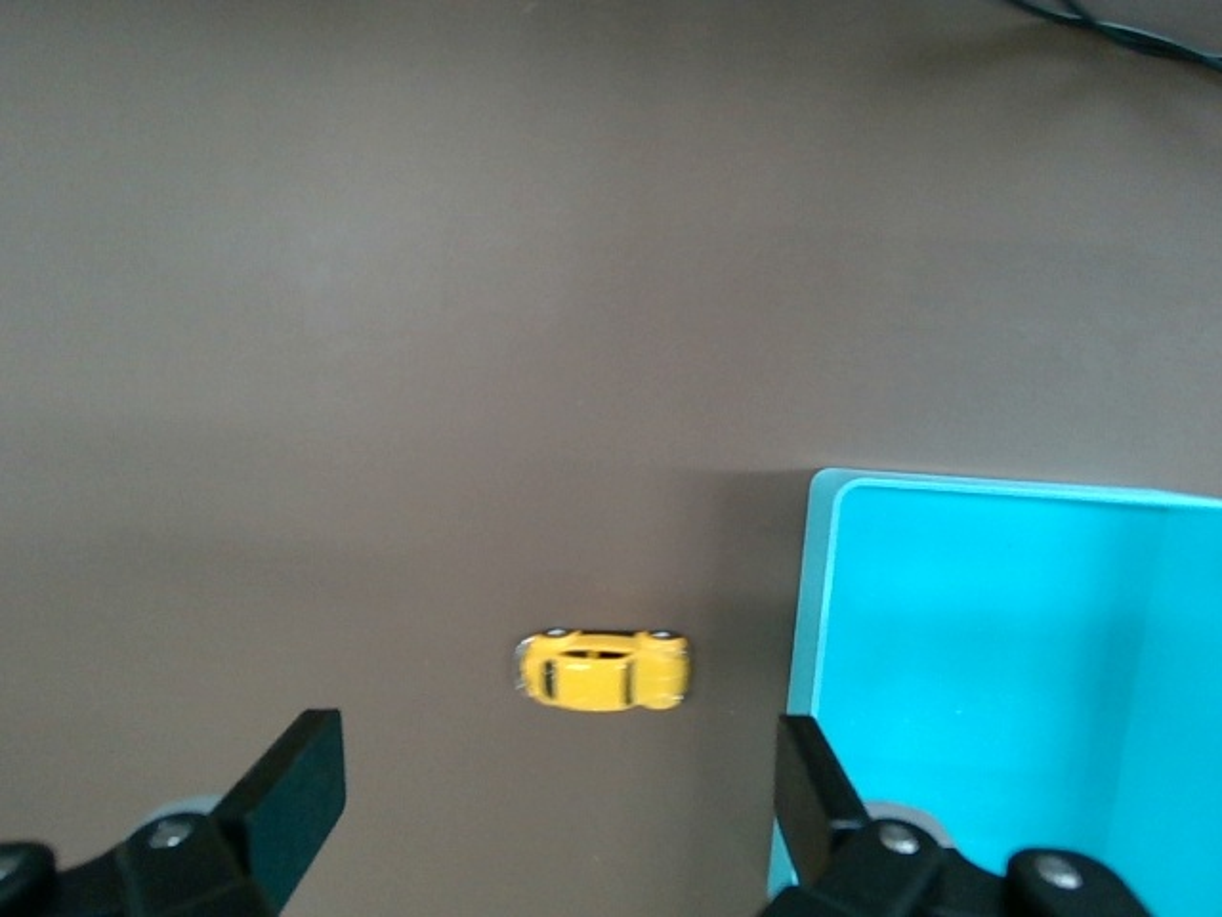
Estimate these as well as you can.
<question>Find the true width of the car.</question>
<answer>4.8 cm</answer>
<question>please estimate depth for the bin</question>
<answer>47.6 cm</answer>
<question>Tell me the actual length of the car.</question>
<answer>11.1 cm</answer>
